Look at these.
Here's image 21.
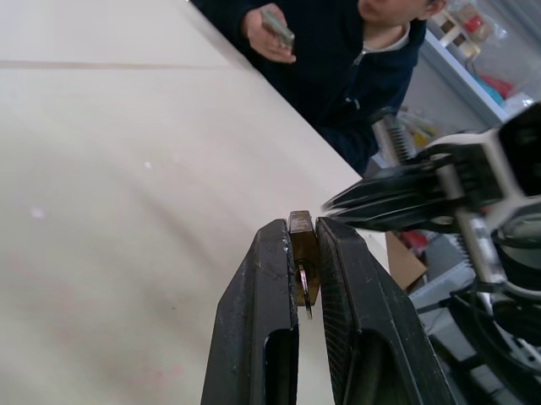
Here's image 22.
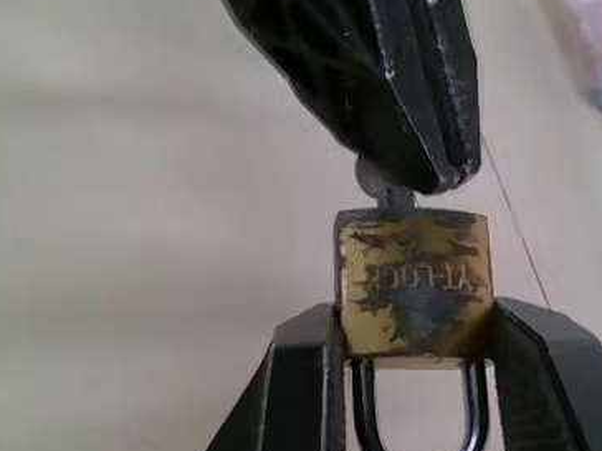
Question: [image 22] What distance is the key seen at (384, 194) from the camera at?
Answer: The camera is 10.7 centimeters from the key seen at (384, 194).

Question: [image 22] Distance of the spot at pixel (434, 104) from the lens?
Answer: That's 10.1 centimeters.

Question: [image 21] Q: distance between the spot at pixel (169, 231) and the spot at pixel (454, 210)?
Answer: I'd say 16.1 centimeters.

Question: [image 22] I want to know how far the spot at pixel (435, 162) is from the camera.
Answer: The camera is 10.2 centimeters from the spot at pixel (435, 162).

